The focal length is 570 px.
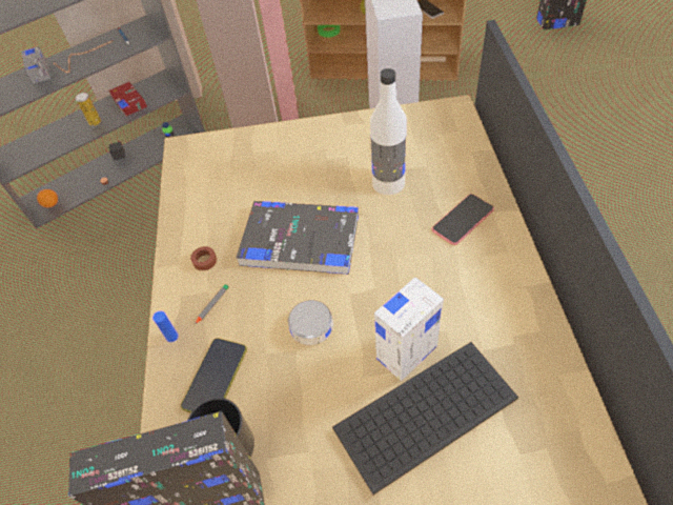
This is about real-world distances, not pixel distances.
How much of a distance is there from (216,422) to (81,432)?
1387 mm

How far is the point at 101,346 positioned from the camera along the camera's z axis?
207.1 cm

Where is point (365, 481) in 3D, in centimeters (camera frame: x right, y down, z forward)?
(4.7, 36.9, 91.9)

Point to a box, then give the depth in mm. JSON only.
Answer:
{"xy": [408, 328], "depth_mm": 905}

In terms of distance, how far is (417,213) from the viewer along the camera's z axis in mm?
1267

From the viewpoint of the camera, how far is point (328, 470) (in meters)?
0.946

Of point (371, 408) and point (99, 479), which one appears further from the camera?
point (371, 408)

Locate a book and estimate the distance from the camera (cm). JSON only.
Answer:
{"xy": [299, 237], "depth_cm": 121.6}

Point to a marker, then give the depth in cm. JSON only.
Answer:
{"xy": [212, 303], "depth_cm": 115.2}

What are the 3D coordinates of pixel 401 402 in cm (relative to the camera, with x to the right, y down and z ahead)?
(11.3, 26.1, 99.1)

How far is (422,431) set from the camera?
956 millimetres

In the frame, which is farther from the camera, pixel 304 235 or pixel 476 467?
pixel 304 235

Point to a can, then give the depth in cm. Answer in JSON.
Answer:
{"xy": [310, 322], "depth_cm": 107.9}

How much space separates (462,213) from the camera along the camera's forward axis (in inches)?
49.08

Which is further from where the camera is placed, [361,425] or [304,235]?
[304,235]

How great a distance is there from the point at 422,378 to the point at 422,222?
14.78 inches

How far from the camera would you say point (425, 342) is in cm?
99.9

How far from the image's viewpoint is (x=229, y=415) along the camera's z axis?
0.984 m

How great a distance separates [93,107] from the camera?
2347 mm

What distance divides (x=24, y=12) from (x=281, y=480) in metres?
1.858

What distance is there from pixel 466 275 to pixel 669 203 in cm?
155.7
